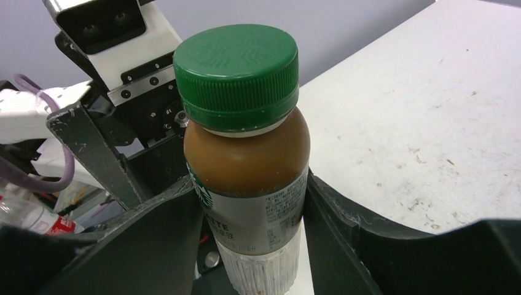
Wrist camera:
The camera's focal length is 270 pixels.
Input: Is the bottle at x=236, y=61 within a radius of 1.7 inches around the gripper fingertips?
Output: No.
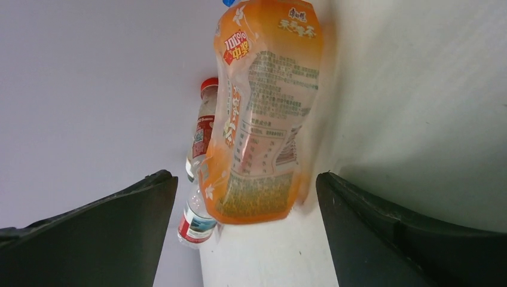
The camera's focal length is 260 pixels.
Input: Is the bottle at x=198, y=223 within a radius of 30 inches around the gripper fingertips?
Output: Yes.
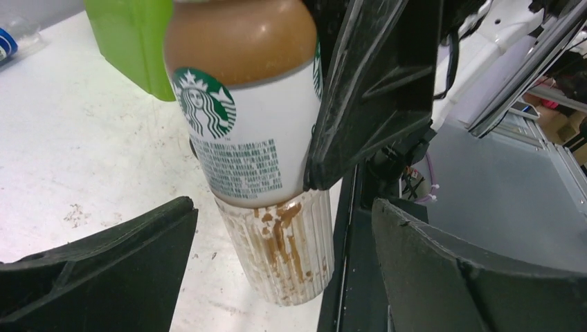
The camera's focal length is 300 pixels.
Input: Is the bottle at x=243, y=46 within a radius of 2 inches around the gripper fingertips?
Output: No.
